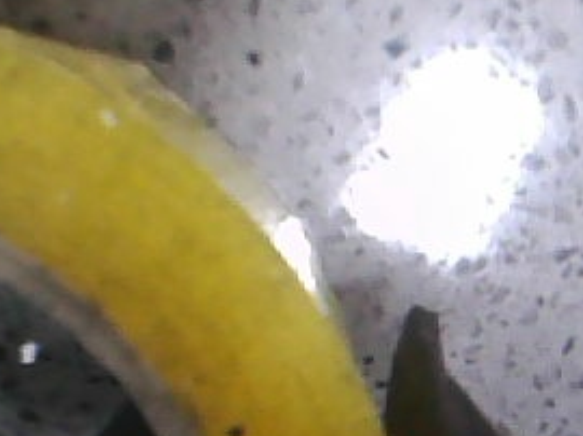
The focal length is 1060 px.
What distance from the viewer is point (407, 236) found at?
140mm

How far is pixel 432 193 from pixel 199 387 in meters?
0.056

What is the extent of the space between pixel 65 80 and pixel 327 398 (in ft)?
0.117

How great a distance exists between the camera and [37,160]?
89mm

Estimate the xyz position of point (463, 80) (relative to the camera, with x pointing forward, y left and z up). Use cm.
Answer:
(13.7, -2.2, 1.8)

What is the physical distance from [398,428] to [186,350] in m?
0.038

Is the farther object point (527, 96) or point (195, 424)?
point (527, 96)

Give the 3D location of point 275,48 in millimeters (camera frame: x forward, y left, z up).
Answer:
(136, 2, 22)

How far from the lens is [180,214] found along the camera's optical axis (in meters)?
0.091

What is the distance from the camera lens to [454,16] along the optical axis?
13.6 cm

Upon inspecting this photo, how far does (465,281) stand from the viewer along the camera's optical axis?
0.462ft

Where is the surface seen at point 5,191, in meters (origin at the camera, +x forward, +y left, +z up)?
(0.089, 0.024, 0.002)

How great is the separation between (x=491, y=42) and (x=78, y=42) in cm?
5.3

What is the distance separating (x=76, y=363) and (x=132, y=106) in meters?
0.060

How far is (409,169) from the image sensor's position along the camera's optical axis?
0.454 feet

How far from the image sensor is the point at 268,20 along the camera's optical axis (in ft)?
0.444

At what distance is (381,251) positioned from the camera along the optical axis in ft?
0.459

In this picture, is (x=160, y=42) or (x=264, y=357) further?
(x=160, y=42)

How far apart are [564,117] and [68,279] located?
75 millimetres

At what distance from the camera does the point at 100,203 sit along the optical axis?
90 millimetres
